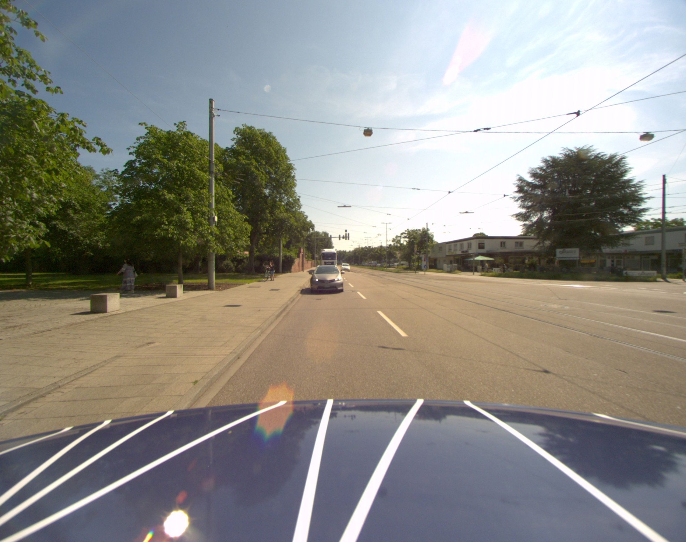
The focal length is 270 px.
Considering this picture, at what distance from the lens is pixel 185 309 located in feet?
28.3

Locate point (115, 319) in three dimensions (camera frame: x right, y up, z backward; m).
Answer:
(-6.19, -1.33, -6.91)

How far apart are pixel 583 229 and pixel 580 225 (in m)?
4.85

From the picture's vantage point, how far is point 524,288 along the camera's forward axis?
18.0 meters

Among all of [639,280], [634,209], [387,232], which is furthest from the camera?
[387,232]

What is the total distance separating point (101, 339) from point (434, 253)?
75.6m

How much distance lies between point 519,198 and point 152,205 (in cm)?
4868

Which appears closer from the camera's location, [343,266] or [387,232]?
[343,266]

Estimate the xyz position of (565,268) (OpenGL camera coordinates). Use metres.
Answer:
(31.38, 0.41, -39.50)

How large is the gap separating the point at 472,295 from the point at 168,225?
1489 cm

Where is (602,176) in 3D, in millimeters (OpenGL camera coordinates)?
(35219, 12924, -37981)

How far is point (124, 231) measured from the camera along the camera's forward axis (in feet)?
36.5

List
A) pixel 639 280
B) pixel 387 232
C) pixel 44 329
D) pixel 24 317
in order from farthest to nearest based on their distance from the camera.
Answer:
pixel 387 232
pixel 639 280
pixel 24 317
pixel 44 329

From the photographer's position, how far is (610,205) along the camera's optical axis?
35749mm

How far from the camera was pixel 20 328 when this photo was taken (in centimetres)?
574

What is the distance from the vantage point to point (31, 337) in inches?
202

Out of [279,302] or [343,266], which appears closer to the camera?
[279,302]

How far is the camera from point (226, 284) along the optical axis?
17300mm

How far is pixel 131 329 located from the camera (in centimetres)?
609

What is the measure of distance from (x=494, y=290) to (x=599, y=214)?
1212 inches

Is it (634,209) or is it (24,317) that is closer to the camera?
(24,317)

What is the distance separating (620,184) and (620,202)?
2.26m

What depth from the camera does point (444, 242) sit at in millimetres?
68347
